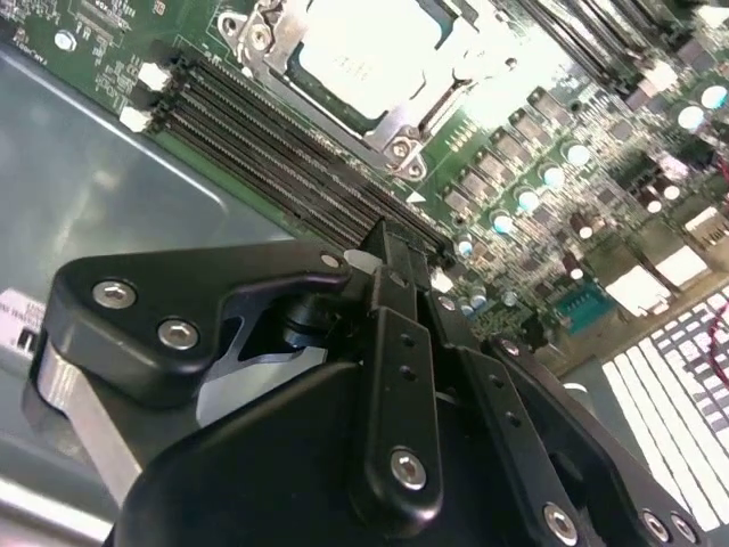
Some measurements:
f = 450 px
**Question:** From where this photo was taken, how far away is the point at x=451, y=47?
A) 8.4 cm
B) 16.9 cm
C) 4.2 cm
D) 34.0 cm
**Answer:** B) 16.9 cm

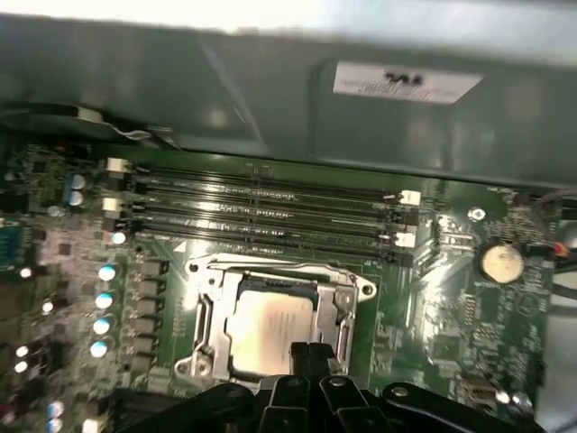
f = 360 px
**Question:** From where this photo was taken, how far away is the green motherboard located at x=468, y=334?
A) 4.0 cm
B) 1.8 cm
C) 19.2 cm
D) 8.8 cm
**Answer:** C) 19.2 cm

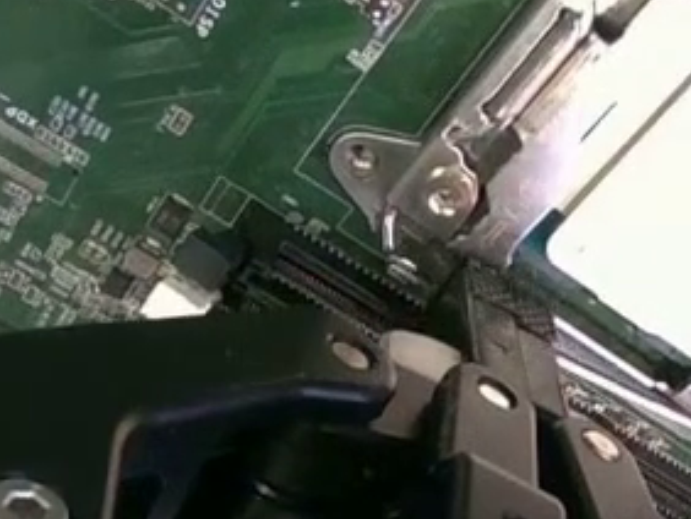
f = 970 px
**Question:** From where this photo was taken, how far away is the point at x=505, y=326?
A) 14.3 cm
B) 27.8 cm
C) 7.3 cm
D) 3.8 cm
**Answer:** A) 14.3 cm

